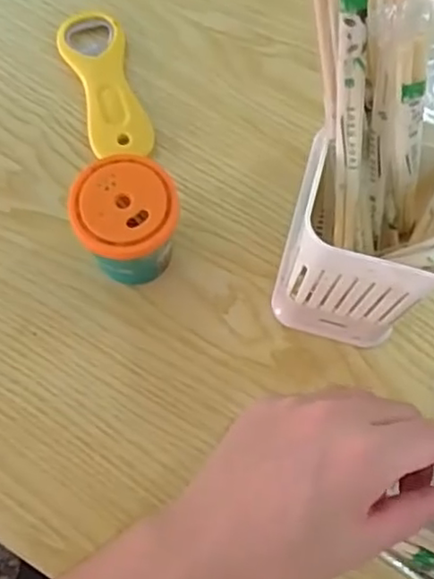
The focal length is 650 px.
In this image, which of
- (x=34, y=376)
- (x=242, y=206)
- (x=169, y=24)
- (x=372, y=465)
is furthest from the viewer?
(x=169, y=24)

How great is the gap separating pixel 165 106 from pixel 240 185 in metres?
0.079

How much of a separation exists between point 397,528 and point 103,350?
19.7 centimetres

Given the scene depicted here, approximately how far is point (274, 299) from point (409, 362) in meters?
0.092

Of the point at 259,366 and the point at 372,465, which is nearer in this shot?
the point at 372,465

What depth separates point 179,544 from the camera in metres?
0.276

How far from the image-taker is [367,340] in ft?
1.311

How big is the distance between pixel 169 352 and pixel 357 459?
154 millimetres

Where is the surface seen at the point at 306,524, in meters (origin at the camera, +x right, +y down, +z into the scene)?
(0.038, 0.101, 0.275)

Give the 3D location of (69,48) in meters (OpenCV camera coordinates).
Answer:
(-0.104, -0.169, 0.460)

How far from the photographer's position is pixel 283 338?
0.404 m

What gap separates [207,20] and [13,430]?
0.318m

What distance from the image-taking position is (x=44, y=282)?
1.346 ft

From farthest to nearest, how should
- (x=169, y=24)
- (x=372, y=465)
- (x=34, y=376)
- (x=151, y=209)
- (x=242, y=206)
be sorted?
(x=169, y=24), (x=242, y=206), (x=34, y=376), (x=151, y=209), (x=372, y=465)

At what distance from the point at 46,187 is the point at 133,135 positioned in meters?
0.068

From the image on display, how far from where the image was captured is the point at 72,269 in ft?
1.359

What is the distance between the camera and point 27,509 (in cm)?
36.6

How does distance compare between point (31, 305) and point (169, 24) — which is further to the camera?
point (169, 24)

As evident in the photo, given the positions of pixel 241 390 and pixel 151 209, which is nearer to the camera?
pixel 151 209

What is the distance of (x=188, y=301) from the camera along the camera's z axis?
0.409 m

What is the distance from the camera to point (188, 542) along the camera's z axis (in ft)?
0.905

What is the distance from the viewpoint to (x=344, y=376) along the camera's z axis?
39.7cm

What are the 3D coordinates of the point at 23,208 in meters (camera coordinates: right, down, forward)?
(-0.128, -0.053, 0.424)
